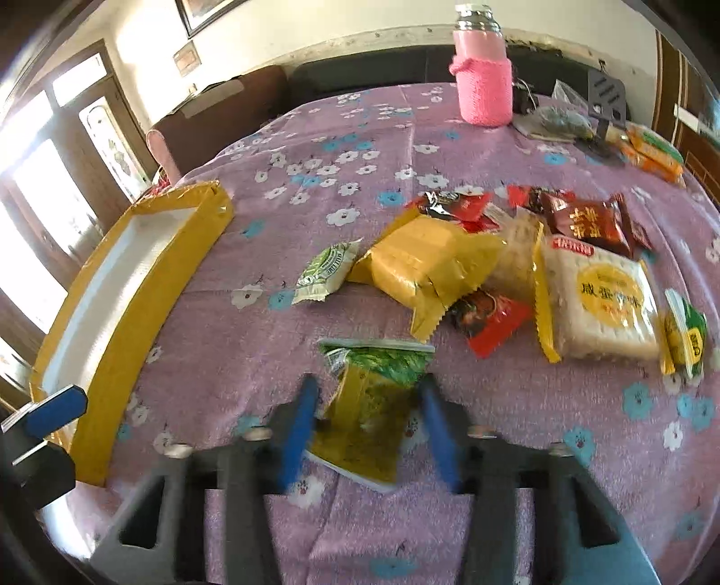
the white cracker pack observed depth (centimeters): 10.3
green-yellow packet pixel: (374, 405)
3D dist the spot at pixel (469, 287) to the spot at pixel (339, 465) (centimeters): 9.6
the small pale green packet @ (324, 270) distance to camera (centimeters): 15.6
yellow packet pixel: (423, 261)
